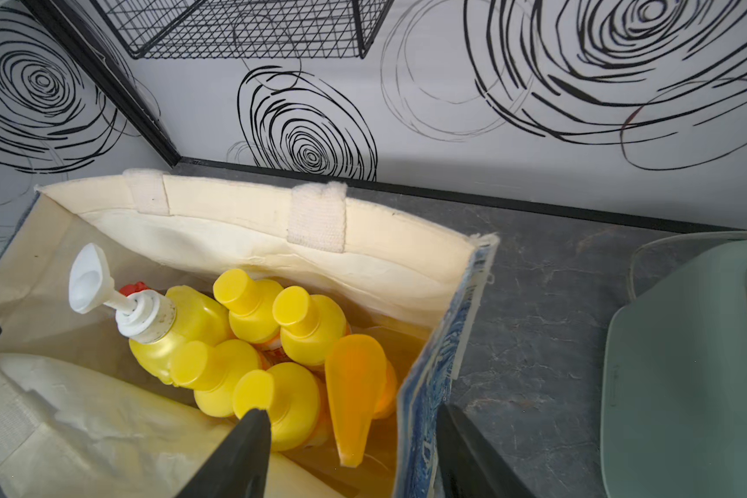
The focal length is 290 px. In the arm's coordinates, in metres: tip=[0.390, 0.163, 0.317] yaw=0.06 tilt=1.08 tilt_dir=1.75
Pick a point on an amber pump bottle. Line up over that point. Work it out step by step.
Amber pump bottle: pixel (355, 386)
Where the gripper would land: (374, 433)
Gap right in the image ≈ -0.009 m
Gap up in the image ≈ 0.019 m
Image right, in the arm's axes = (cos(yaw), sin(yaw)) = (cos(0.06), sin(0.06)) = (0.998, 0.060)
Image up, in the arm's axes = (-sin(yaw), cos(yaw)) = (-0.060, 0.998)
Move = gap right · image right + gap up · image up = -0.009 · (0.998, 0.060) + 0.019 · (-0.060, 0.998) = (-0.010, 0.018) m
Goal = tip + move = (0.390, 0.163) + (-0.010, 0.018) = (0.380, 0.181) m
Distance to move = √((-0.010)² + 0.018²) = 0.021 m
Lined up already (within 0.02 m)? 0.021 ≥ 0.02, so no
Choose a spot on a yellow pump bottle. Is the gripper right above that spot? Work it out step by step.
Yellow pump bottle: pixel (188, 319)
Where the gripper would land: (374, 433)
Gap right in the image ≈ -0.156 m
Gap up in the image ≈ 0.079 m
Image right, in the arm's axes = (cos(yaw), sin(yaw)) = (cos(0.06), sin(0.06)) = (0.998, 0.060)
Image up, in the arm's axes = (-sin(yaw), cos(yaw)) = (-0.060, 0.998)
Move = gap right · image right + gap up · image up = -0.156 · (0.998, 0.060) + 0.079 · (-0.060, 0.998) = (-0.160, 0.069) m
Goal = tip + move = (0.390, 0.163) + (-0.160, 0.069) = (0.230, 0.232) m
Distance to move = √((-0.160)² + 0.069²) = 0.174 m
Lined up (within 0.02 m)? 0.174 ≥ 0.02, so no
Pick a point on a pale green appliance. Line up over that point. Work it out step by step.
Pale green appliance: pixel (686, 377)
Where the gripper would land: (374, 433)
Gap right in the image ≈ 0.221 m
Gap up in the image ≈ 0.044 m
Image right, in the arm's axes = (cos(yaw), sin(yaw)) = (cos(0.06), sin(0.06)) = (0.998, 0.060)
Image up, in the arm's axes = (-sin(yaw), cos(yaw)) = (-0.060, 0.998)
Move = gap right · image right + gap up · image up = 0.221 · (0.998, 0.060) + 0.044 · (-0.060, 0.998) = (0.218, 0.057) m
Goal = tip + move = (0.390, 0.163) + (0.218, 0.057) = (0.608, 0.220) m
Distance to move = √(0.218² + 0.057²) = 0.225 m
Lined up already (within 0.02 m)? 0.225 ≥ 0.02, so no
